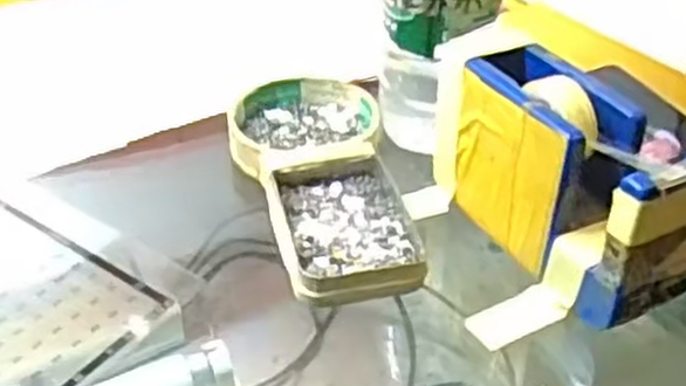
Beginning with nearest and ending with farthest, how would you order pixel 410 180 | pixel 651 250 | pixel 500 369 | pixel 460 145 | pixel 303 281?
pixel 651 250 → pixel 303 281 → pixel 460 145 → pixel 410 180 → pixel 500 369

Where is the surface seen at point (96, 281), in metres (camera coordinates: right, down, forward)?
(-0.113, 0.040, 0.401)

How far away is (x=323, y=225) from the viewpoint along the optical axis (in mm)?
429

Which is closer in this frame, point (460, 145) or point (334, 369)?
point (460, 145)

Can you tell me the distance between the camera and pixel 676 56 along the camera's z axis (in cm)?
55.4

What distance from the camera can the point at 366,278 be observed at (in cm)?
39.2

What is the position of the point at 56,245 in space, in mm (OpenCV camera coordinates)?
(-137, 25, 418)

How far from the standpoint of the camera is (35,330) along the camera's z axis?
1.230 feet

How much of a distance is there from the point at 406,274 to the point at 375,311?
233mm

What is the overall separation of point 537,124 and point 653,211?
6.2cm

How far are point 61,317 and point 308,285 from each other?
108mm

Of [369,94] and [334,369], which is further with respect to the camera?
[334,369]

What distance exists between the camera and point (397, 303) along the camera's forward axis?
62.9 cm

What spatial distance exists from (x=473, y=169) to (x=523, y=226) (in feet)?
0.133

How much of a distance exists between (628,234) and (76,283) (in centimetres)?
23.9

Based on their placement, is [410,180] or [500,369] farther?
[500,369]

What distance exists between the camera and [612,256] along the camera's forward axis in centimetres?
35.5

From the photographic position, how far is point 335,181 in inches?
17.94

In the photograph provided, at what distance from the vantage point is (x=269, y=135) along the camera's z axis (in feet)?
1.613

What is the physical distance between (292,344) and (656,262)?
0.296m

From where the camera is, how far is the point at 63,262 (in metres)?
0.408

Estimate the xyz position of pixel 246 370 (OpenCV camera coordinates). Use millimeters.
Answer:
(-63, 116, 577)

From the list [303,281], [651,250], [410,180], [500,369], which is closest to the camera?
[651,250]
